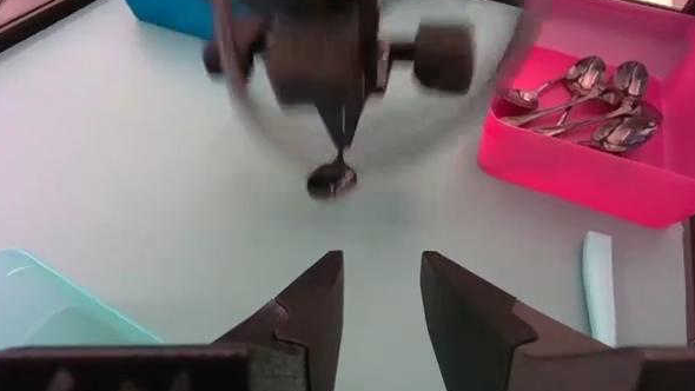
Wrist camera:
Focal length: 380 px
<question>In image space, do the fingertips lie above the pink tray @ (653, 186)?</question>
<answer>No.</answer>
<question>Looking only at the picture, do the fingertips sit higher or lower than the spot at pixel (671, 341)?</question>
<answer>The fingertips are higher in the picture.</answer>
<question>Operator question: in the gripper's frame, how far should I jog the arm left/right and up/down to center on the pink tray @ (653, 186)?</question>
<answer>It's 0.221 m to the right and 0.033 m down.</answer>
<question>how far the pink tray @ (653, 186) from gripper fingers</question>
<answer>Distance from the fingertips to the pink tray @ (653, 186): 0.286 m.</answer>
